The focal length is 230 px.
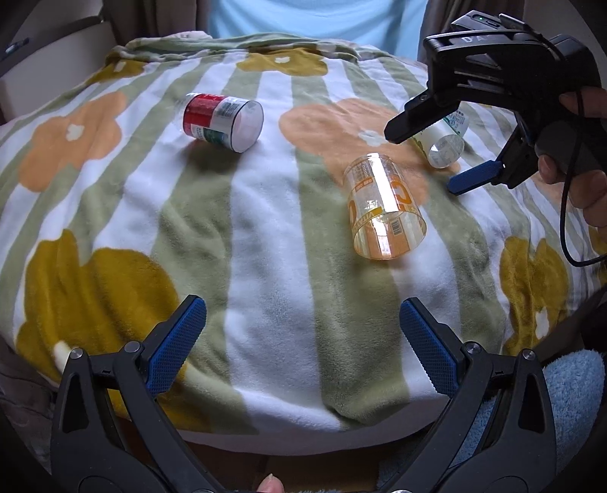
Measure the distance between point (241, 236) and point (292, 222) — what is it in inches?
1.85

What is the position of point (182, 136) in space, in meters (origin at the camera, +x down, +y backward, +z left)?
(-0.138, -0.285, 0.174)

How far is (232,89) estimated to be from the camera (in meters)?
0.391

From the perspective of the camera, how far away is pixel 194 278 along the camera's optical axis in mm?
169

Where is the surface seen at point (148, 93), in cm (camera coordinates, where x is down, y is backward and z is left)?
(-30.2, -36.1, 33.8)

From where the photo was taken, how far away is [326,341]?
0.156 meters

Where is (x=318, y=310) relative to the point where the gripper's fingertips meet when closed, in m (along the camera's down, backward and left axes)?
(0.023, -0.035, -0.012)

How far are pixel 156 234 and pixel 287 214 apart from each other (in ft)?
0.404

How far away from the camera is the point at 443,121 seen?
25.6 centimetres

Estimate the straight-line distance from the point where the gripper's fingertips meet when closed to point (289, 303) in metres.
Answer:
0.041

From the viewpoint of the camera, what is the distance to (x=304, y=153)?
0.277m

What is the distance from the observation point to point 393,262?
194 millimetres

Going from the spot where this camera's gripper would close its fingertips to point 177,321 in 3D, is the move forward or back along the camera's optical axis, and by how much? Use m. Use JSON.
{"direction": "back", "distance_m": 0.044}

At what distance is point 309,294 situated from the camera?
0.171 meters

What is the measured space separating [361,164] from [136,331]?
22.6cm

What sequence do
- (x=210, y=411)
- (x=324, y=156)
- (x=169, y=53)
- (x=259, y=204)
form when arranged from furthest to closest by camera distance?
(x=169, y=53)
(x=324, y=156)
(x=259, y=204)
(x=210, y=411)

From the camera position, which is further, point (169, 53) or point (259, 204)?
point (169, 53)

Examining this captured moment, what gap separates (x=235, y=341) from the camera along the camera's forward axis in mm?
151

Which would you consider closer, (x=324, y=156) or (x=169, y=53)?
(x=324, y=156)

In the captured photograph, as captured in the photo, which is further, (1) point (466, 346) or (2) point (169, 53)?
(2) point (169, 53)

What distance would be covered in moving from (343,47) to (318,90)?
1.100ft

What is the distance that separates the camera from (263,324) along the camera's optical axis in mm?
158

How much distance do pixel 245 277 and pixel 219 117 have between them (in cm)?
18.0

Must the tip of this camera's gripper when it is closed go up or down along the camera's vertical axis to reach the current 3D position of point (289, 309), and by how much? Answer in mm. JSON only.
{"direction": "down", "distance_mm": 22}

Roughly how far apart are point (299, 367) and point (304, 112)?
35.6cm

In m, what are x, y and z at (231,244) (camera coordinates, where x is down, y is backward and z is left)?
(0.010, -0.193, 0.061)

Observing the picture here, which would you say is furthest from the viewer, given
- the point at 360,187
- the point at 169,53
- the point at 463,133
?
the point at 169,53
